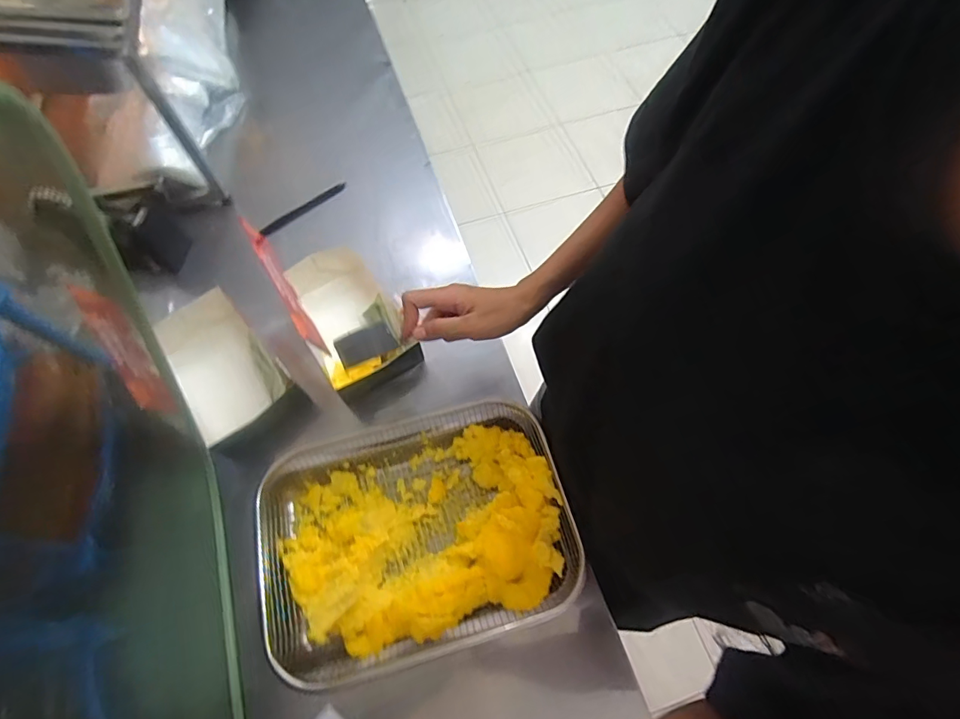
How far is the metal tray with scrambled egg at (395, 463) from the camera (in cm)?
46.5
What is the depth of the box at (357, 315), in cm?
58.2
